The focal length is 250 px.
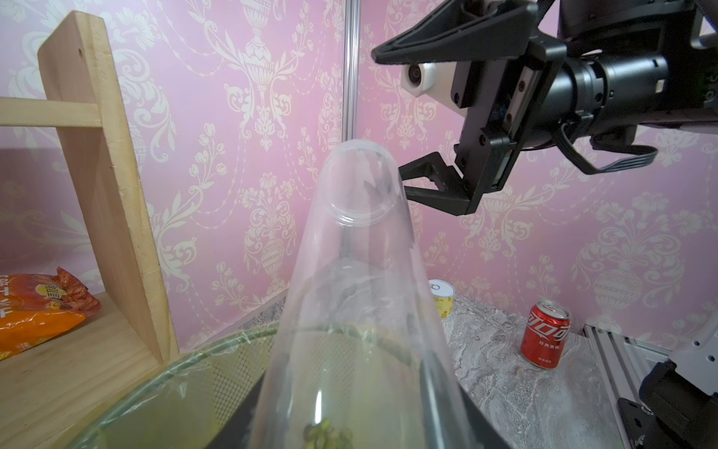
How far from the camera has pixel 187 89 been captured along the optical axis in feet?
1.49

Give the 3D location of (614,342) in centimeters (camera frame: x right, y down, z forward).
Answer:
(59.7, 26.5, 58.0)

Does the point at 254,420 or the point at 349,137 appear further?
the point at 349,137

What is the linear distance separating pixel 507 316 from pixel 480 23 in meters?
0.70

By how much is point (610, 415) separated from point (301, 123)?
0.85 meters

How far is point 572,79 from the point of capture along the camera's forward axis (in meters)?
0.16

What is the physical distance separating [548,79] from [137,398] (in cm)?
29.8

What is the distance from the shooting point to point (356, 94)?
32.30 inches

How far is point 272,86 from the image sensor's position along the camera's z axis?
1.964ft

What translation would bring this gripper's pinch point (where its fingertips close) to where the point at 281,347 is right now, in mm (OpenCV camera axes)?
(-22, -16, -22)

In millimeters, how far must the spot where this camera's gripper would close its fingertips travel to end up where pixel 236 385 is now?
161

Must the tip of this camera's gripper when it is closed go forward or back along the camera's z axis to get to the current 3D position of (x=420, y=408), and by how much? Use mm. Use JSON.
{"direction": "back", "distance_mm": 33}

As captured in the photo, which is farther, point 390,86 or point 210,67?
point 390,86

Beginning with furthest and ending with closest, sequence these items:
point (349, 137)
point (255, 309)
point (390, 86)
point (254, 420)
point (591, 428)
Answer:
point (349, 137) → point (390, 86) → point (255, 309) → point (591, 428) → point (254, 420)

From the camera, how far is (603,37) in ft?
0.56

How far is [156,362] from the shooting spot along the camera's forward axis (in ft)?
0.79

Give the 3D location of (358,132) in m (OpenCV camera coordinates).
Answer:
(0.008, -0.281, 0.855)

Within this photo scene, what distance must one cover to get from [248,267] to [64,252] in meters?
0.32

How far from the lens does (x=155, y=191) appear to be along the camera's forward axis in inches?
17.31

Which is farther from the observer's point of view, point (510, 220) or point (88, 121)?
point (510, 220)

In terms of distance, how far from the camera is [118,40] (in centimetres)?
37.0

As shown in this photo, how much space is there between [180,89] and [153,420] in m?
0.48

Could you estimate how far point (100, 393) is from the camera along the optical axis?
213 mm

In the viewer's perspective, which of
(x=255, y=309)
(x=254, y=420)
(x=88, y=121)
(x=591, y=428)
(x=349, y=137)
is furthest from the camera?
(x=349, y=137)

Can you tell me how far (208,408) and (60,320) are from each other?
0.21 metres

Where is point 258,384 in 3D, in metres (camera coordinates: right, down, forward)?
(-0.029, 0.046, 0.076)

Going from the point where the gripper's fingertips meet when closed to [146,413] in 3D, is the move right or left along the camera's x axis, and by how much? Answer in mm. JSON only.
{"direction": "left", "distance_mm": 127}
